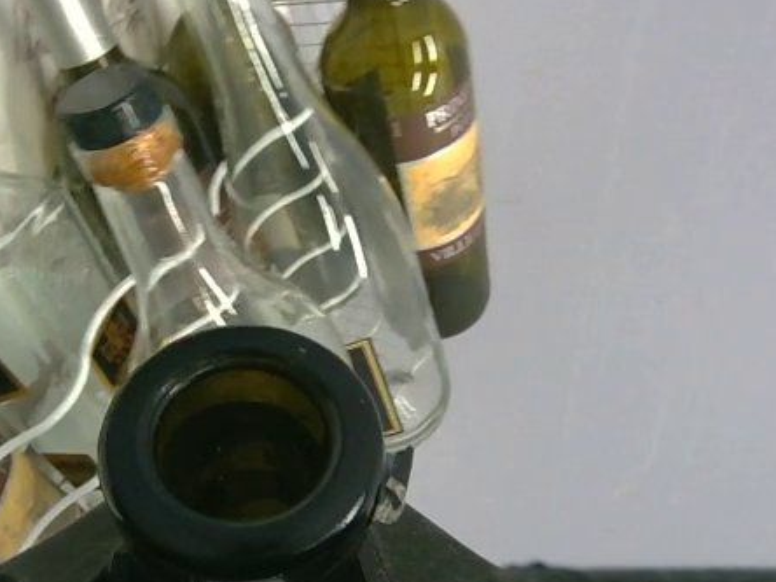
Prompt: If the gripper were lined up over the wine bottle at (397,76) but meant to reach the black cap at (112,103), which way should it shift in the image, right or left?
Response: left

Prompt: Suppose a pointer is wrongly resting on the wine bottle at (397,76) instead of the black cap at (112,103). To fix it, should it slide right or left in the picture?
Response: left

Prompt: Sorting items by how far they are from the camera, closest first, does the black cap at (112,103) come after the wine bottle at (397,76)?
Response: no

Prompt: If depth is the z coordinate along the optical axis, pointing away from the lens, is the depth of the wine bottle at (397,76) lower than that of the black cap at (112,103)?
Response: no

